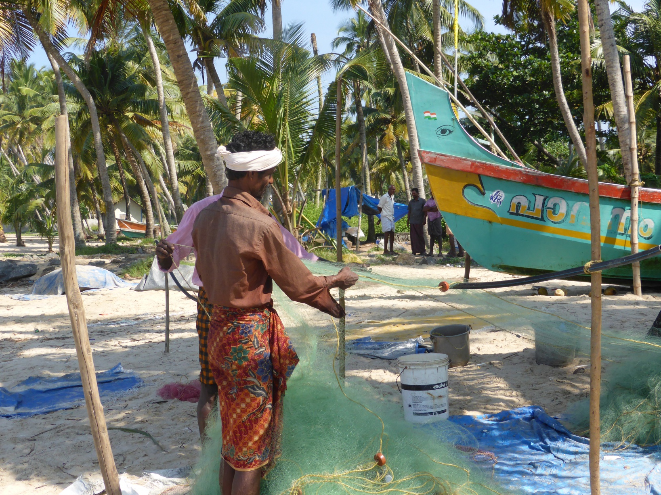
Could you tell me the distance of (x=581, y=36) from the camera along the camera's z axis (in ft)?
8.00

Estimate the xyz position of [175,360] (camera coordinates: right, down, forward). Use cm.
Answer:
(-153, 112, 551)

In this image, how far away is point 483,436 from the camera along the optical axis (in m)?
3.42

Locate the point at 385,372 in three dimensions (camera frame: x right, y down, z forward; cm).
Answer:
(47, 109, 484)

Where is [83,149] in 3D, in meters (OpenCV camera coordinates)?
(-10.37, -4.13, 23.50)

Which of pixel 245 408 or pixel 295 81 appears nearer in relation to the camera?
pixel 245 408

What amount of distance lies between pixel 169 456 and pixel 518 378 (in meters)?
2.76

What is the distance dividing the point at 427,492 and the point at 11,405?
3.66 meters

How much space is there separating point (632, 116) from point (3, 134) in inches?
1665

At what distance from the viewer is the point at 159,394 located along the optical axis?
4.50 m

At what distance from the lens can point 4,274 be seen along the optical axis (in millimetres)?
12451

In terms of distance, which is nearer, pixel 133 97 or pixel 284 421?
pixel 284 421

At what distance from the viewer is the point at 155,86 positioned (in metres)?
24.1

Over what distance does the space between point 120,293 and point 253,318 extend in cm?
856

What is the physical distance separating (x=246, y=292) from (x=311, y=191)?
37.8 feet

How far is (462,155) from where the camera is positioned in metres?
6.89

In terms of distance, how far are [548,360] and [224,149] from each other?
11.8 feet

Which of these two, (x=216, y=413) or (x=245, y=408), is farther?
(x=216, y=413)

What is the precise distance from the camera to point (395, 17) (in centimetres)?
1991

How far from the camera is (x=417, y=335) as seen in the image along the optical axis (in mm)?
5929

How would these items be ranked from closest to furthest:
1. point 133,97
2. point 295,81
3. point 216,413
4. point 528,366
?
point 216,413 < point 528,366 < point 295,81 < point 133,97

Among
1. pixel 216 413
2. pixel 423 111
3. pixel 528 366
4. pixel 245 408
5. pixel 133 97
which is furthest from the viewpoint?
pixel 133 97

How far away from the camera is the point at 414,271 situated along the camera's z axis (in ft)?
35.4
